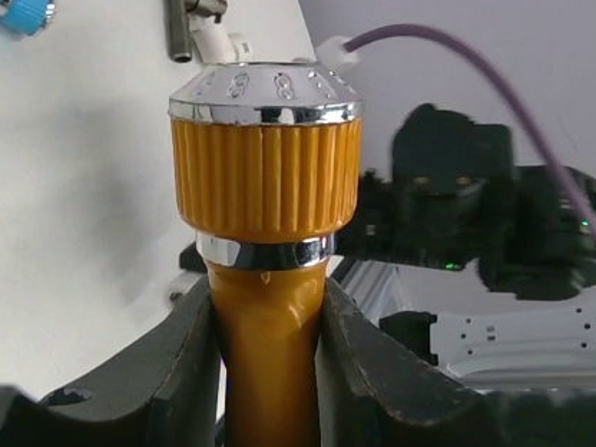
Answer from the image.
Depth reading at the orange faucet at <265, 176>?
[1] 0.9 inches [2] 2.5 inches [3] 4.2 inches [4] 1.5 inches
[3]
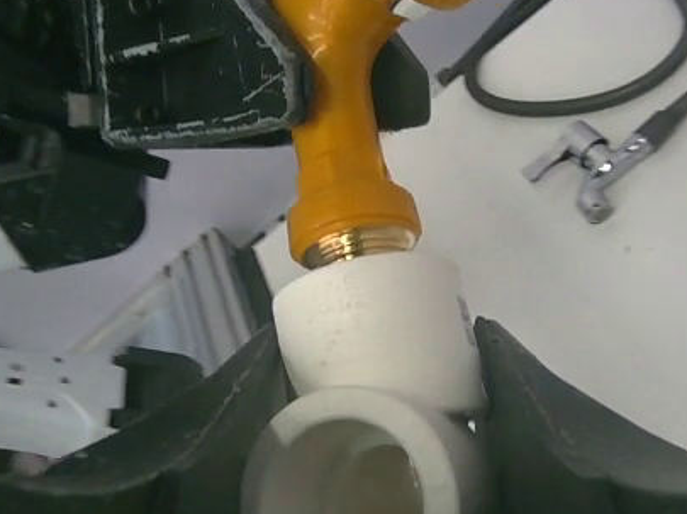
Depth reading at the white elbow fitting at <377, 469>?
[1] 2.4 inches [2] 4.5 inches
[2]
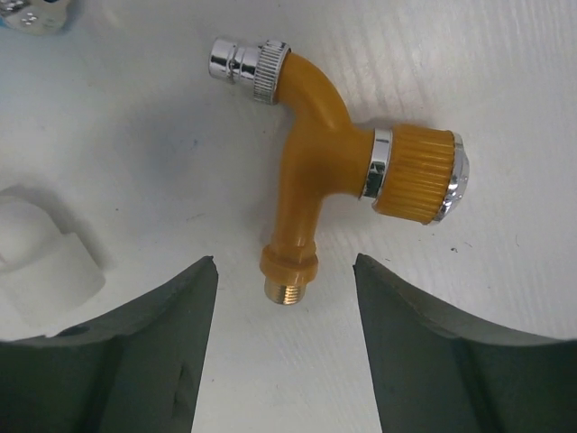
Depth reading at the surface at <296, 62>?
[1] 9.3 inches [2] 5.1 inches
[2]
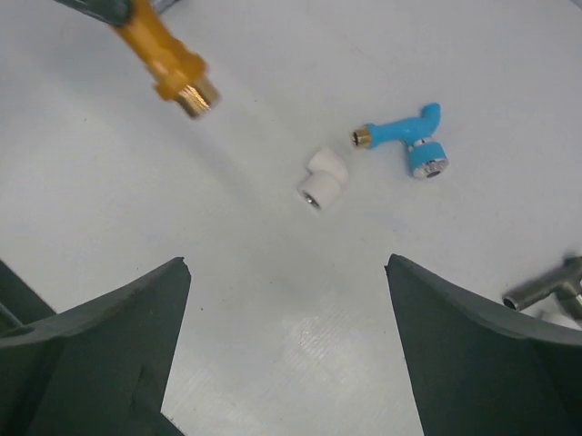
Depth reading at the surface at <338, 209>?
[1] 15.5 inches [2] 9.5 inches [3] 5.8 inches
[1]
